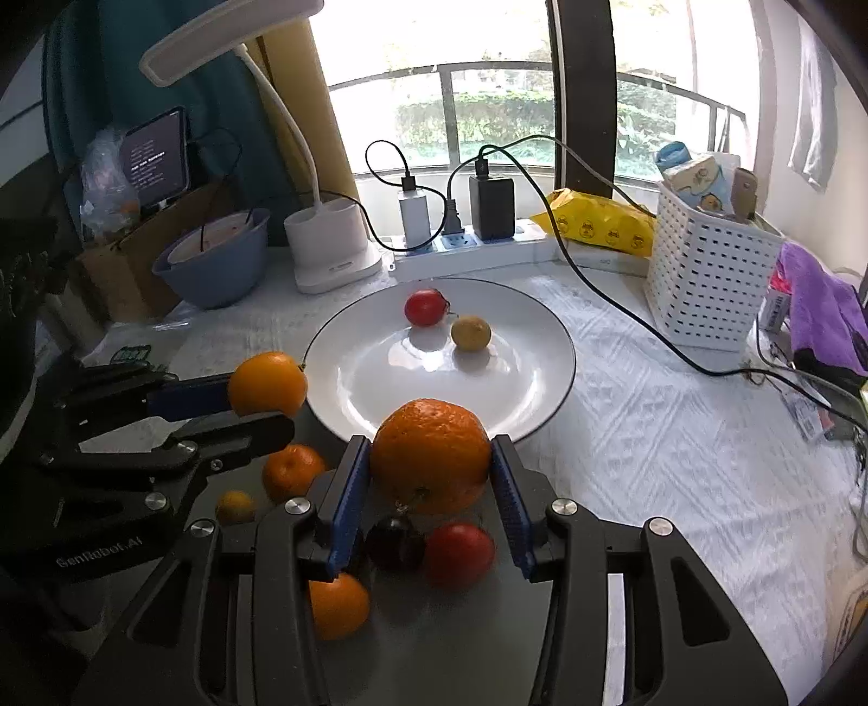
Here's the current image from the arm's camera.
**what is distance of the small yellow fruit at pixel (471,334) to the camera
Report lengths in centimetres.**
The depth is 23.2 cm.

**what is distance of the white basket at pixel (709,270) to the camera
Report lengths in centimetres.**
The depth is 17.3 cm.

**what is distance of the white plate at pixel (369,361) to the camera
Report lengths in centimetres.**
The depth is 24.5 cm.

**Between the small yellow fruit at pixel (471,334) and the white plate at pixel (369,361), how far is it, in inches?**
I'd say 3.1 in.

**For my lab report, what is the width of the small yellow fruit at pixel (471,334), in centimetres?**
Close to 2.8 cm.

